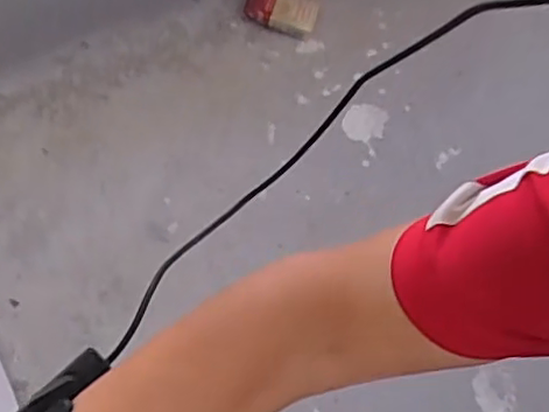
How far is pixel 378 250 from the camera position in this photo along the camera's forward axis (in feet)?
1.177

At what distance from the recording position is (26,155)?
82.7 cm

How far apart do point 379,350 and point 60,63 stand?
67.2 cm

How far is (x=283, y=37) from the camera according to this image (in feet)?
3.116

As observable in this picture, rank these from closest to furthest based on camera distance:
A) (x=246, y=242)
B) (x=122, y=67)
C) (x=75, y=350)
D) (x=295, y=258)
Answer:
(x=295, y=258), (x=75, y=350), (x=246, y=242), (x=122, y=67)

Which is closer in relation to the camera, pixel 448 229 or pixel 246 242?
pixel 448 229

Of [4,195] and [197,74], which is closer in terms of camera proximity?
[4,195]

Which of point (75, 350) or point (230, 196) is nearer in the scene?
point (75, 350)

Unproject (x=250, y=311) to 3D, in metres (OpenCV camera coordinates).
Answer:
(-0.013, 0.055, 0.363)

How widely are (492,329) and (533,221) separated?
0.050 m

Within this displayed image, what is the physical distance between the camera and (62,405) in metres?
0.383

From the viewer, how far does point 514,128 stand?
943 mm

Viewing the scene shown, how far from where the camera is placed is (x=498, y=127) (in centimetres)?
95.0

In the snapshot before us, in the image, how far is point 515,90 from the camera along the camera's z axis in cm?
93.2

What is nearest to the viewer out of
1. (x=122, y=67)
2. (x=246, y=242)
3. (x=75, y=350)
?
(x=75, y=350)

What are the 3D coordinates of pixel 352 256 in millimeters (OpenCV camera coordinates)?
(40, 26, 363)

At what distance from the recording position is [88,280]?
2.587 feet

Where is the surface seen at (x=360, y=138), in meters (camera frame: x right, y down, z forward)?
(0.109, -0.087, 0.903)

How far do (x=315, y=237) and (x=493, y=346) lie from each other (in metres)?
0.539

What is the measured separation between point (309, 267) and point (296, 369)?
0.054 meters

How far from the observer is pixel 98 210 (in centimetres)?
81.9

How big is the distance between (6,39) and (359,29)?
0.488m

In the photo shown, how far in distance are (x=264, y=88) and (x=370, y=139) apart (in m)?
0.156
